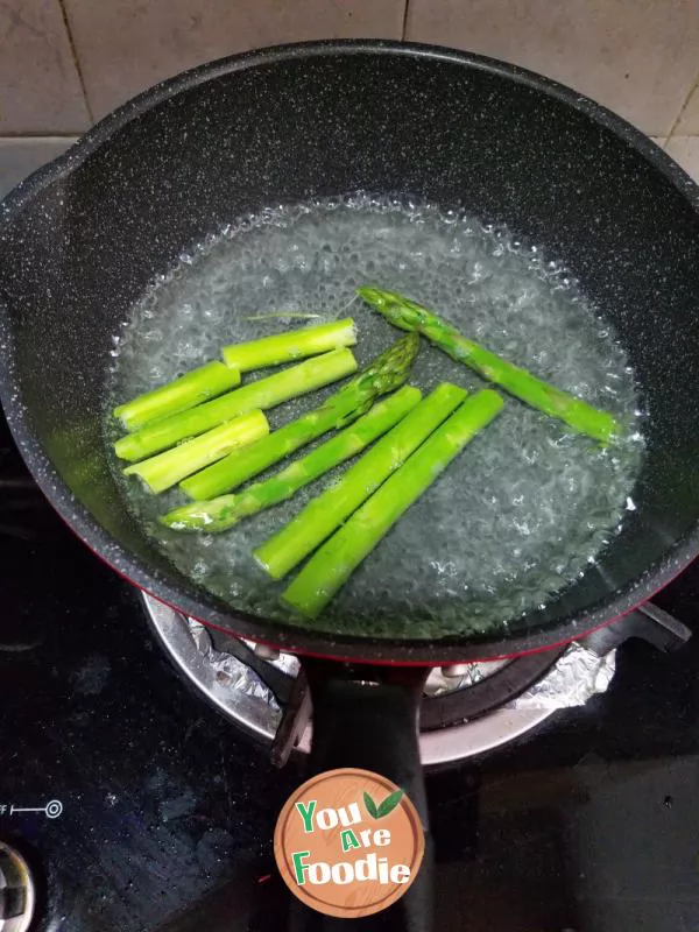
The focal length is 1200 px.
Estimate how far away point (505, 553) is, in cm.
49.1
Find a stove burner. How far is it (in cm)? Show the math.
Pixel: (446, 703)
Endpoints: (195, 684), (684, 642)
Size in the image = √((684 - 195)² + (684 - 642)²) = 491 px
Actual size ≈ 20.0 cm
Distance = focal length × actual size / size in the image = 1200 × 20.0 / 491 = 48.9 cm
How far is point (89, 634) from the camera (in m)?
0.507
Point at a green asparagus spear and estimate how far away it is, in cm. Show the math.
Pixel: (492, 365)
Endpoints: (359, 288), (613, 435)
Size in the image = √((613 - 359)² + (435 - 288)²) = 293 px
Actual size ≈ 12.6 cm
Distance = focal length × actual size / size in the image = 1200 × 12.6 / 293 = 51.6 cm
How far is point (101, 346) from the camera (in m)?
0.524
